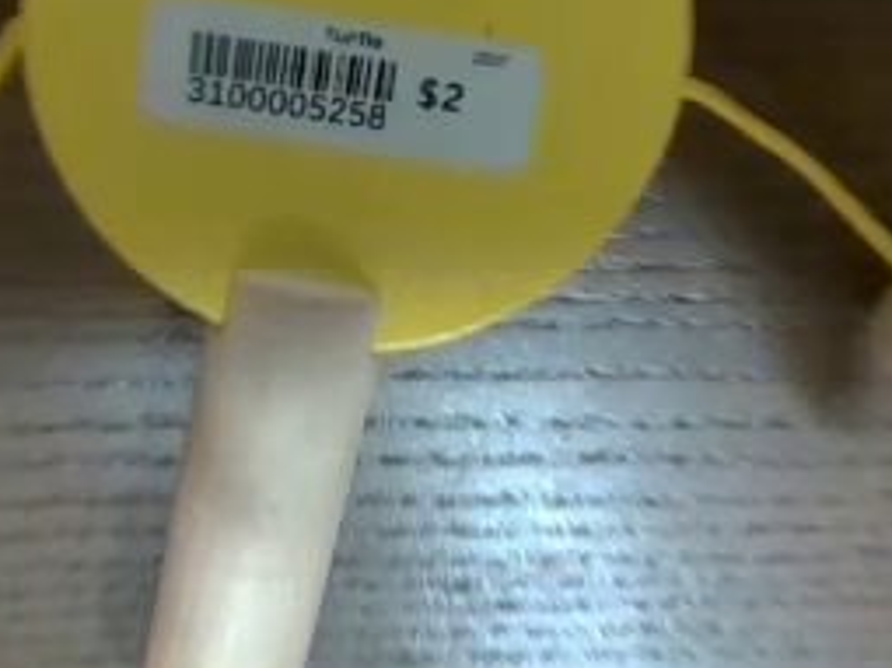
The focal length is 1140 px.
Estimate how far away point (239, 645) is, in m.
0.098
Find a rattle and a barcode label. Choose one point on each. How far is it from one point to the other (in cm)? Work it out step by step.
Rattle: pixel (348, 33), depth ~ 8.3 cm
Barcode label: pixel (264, 71), depth ~ 8.4 cm
Difference across the image ~ 0.7 cm
Depth difference = 8.4 - 8.3 = 0.1 cm
Straight-line distance = sqrt(difference across the image**2 + depth difference**2) = sqrt(0.7**2 + 0.1**2) = 0.7 cm
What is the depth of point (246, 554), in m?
0.095
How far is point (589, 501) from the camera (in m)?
0.112
